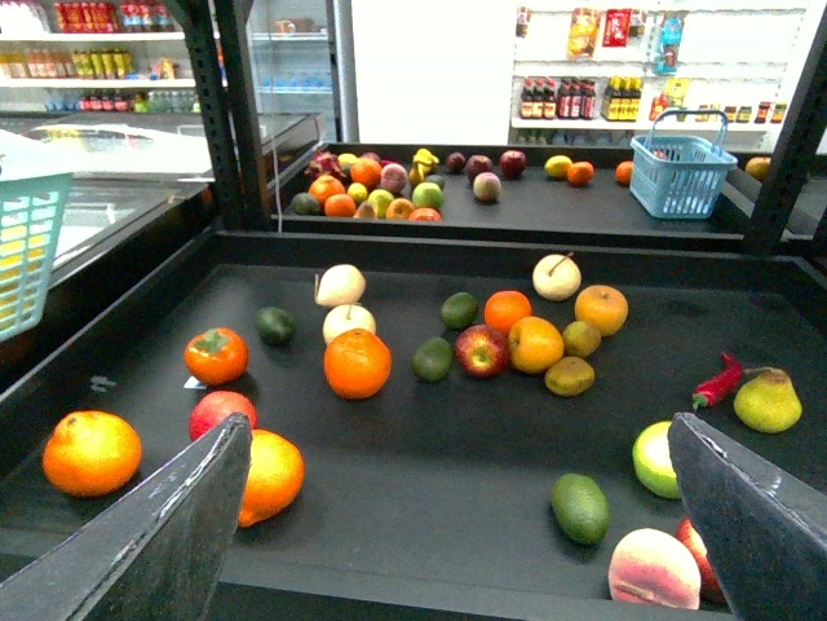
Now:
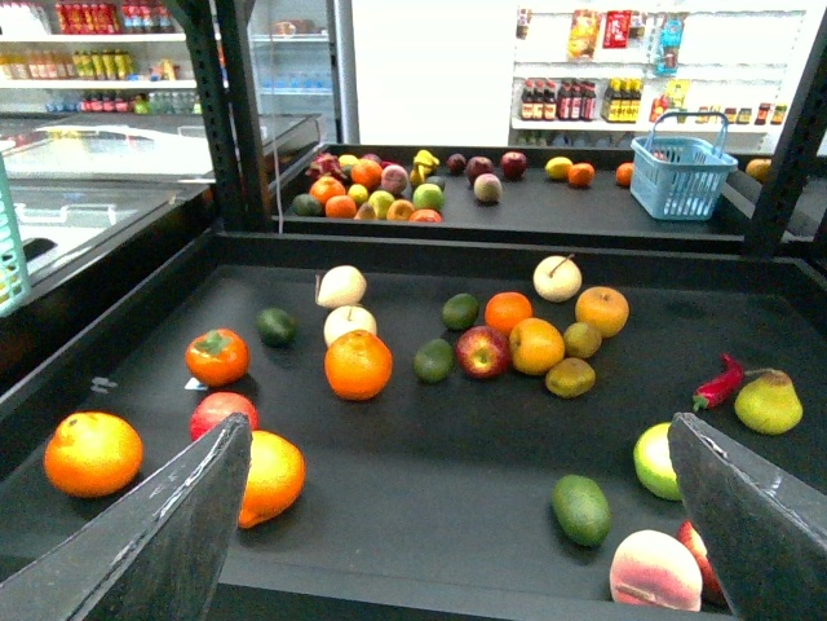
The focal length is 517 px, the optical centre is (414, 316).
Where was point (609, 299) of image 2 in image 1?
[608, 298]
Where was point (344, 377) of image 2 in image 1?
[343, 376]
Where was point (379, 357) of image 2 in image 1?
[378, 356]
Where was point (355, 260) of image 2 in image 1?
[355, 259]
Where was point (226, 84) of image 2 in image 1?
[225, 83]
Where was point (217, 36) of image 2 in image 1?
[216, 35]
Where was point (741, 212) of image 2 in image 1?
[740, 211]
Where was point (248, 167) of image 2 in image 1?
[247, 166]
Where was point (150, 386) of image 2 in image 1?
[149, 385]
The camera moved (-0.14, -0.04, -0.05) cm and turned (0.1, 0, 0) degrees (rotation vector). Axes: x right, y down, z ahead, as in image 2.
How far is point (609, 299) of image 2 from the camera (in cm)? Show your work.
In image 1: (608, 298)
Lens distortion: small
Corrected for the turn = (608, 298) rotated by (-0.1, 0, 0) degrees = (608, 299)
Shift in x = 608 - 609 = -1 px, too small to triangulate
Depth ≈ 84.8 cm
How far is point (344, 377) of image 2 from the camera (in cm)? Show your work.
In image 1: (343, 376)
Lens distortion: small
Corrected for the turn = (343, 376) rotated by (-0.1, 0, 0) degrees = (343, 377)
Shift in x = 343 - 344 = -1 px, too small to triangulate
Depth ≈ 69.8 cm
